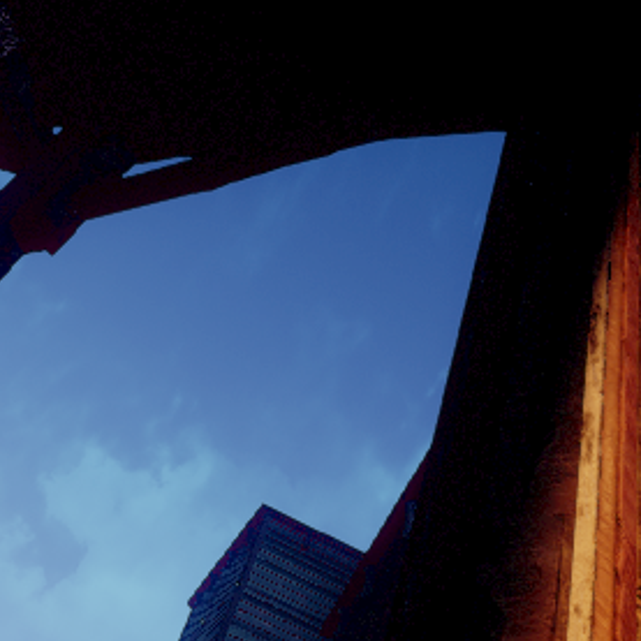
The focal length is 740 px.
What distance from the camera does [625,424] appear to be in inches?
46.9

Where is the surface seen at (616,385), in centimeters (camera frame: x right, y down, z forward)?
(50, 11, 125)

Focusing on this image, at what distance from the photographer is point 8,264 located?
248 centimetres

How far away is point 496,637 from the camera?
0.92 meters

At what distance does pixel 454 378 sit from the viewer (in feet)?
4.36

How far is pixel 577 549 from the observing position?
3.45 ft

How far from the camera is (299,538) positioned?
19.3 meters

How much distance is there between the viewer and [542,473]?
3.67 ft

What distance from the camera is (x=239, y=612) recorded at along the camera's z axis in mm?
17500

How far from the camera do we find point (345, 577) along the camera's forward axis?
19.1 meters
